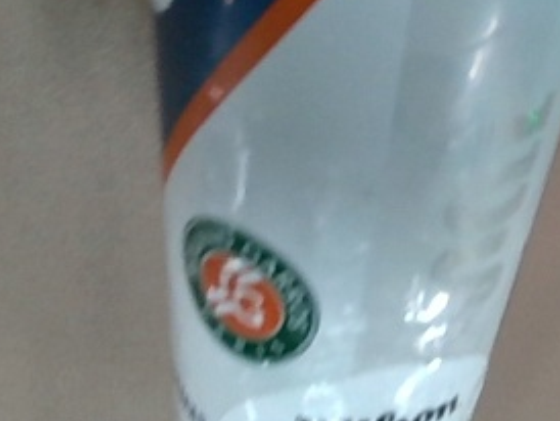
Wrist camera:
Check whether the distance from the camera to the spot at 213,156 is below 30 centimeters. Yes
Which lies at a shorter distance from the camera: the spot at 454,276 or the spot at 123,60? That would be the spot at 454,276.
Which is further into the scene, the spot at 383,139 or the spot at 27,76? The spot at 27,76 is more distant.
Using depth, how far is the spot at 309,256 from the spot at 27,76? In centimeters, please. 9.5 centimeters
